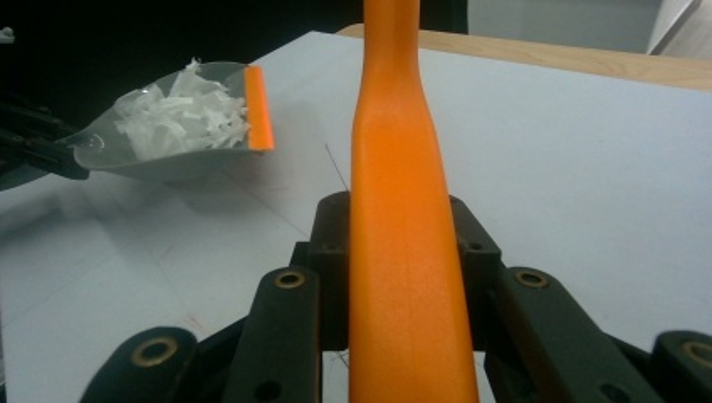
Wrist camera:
Need to know the nearer one: the point at [660, 294] or the point at [17, 155]. Answer: The point at [660, 294].
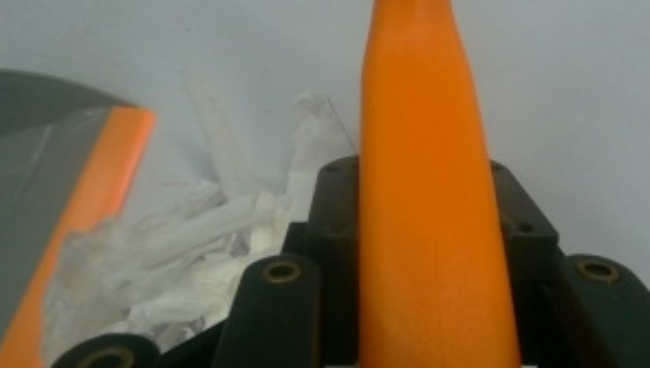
Need to know the nearer one: the point at [340, 355] or the point at [329, 40]. Answer: The point at [340, 355].
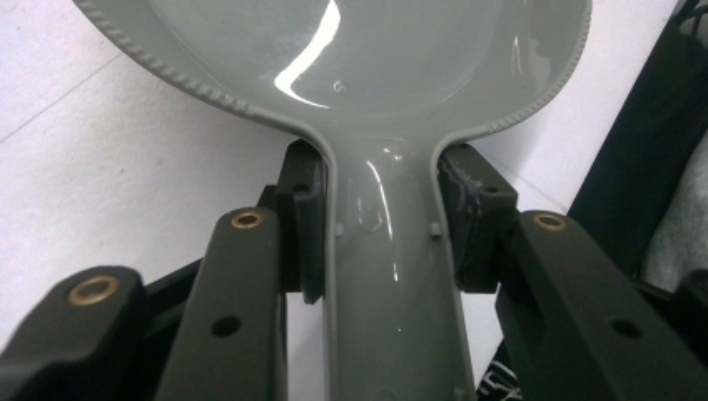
Need to know the nearer one: the point at [606, 107] or the point at [107, 380]. Answer: The point at [107, 380].
